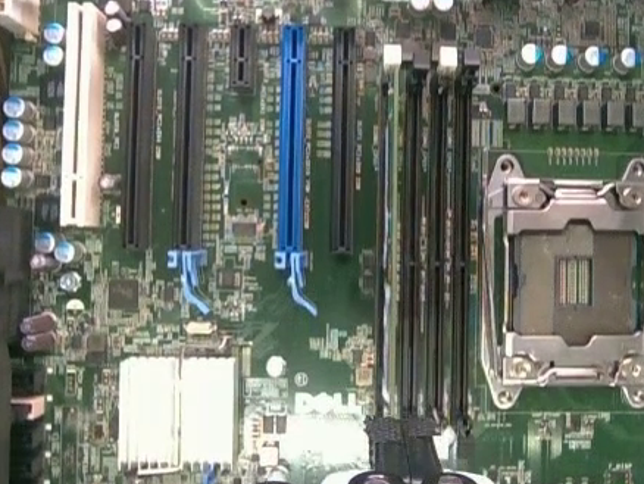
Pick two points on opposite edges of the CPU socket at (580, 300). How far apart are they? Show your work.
Actual span ≈ 8.3 cm
Edge pixels: (580, 180), (580, 386)
Span in the image = 386 − 180 = 206 px
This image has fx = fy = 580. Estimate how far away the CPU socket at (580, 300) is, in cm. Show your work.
Distance = focal length × actual span ÷ span in the image = 580 × 8.3 ÷ 206 = 23.4 cm
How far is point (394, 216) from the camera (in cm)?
23.5
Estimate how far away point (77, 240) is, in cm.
23.1
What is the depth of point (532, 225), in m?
0.231
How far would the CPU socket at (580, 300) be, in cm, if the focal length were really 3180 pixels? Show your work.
Distance = focal length × actual span ÷ span in the image = 3180 × 8.3 ÷ 206 = 128.1 cm
